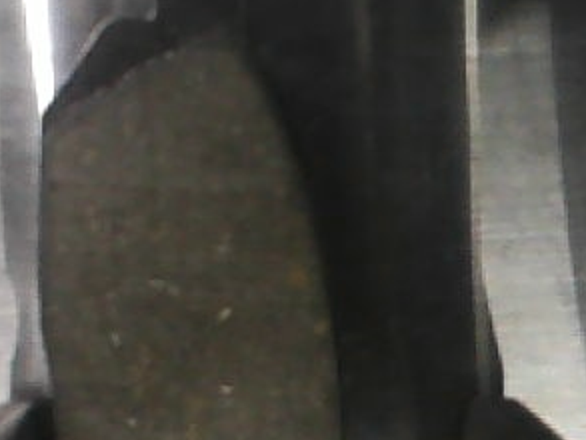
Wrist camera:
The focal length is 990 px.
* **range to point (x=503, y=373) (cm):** 12.4
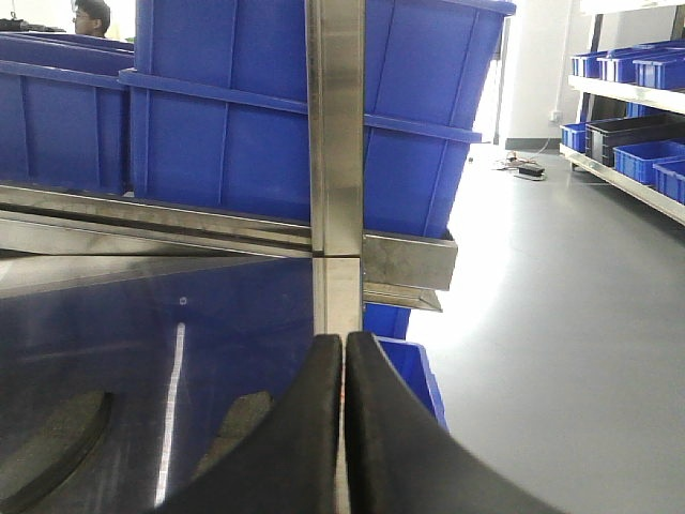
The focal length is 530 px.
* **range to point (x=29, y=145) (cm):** 74.7
